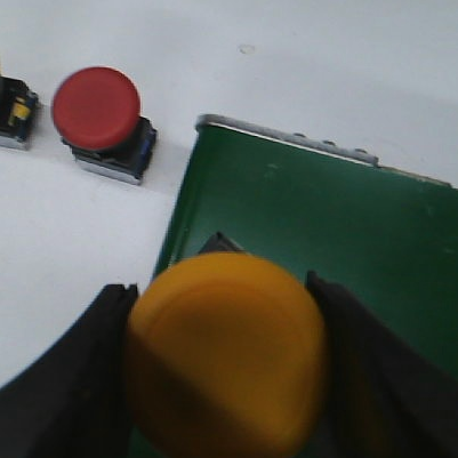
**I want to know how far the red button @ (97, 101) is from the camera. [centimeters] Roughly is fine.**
Maybe 24 cm.

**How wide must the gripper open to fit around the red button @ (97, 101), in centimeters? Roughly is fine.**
4 cm, roughly.

